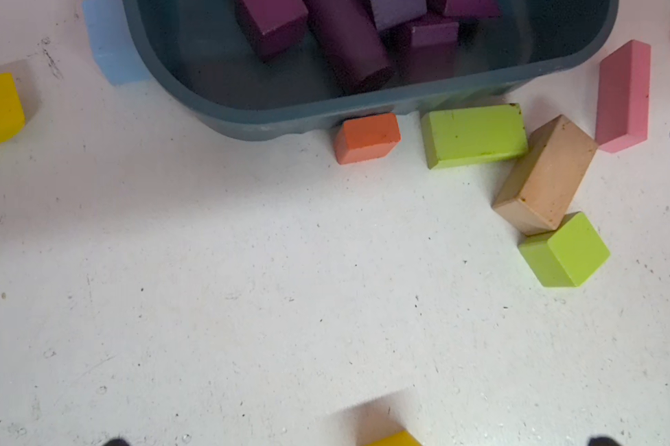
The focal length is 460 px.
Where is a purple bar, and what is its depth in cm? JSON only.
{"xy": [338, 20], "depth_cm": 24.5}
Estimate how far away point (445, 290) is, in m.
0.263
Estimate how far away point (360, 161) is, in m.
0.260
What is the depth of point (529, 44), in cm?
29.6
